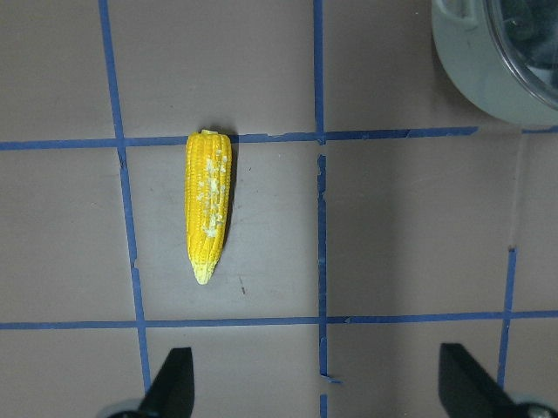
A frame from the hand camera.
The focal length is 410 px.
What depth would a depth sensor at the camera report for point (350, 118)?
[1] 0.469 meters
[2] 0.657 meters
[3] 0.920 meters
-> [1] 0.469 meters
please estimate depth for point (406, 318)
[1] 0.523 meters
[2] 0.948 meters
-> [1] 0.523 meters
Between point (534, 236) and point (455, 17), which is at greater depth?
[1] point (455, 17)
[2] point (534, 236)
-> [2] point (534, 236)
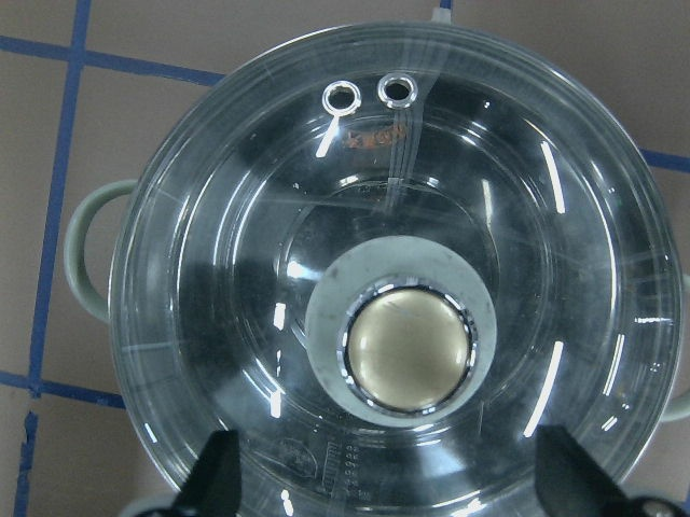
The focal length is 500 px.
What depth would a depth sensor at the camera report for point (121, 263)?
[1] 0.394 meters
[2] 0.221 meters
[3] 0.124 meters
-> [2] 0.221 meters
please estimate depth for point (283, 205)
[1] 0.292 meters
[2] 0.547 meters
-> [1] 0.292 meters
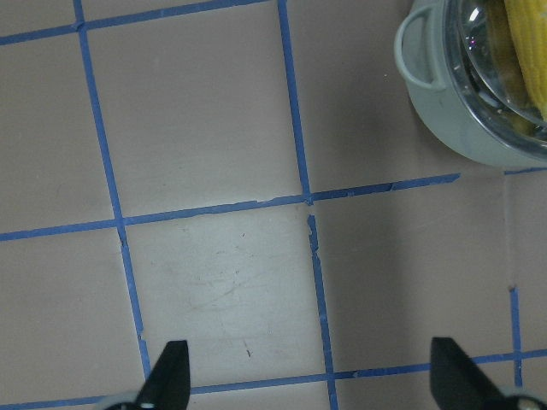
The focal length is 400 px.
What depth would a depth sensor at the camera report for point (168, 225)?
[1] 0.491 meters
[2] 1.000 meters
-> [1] 0.491 meters
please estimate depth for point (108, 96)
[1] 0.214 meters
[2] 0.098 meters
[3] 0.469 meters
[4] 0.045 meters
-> [3] 0.469 meters
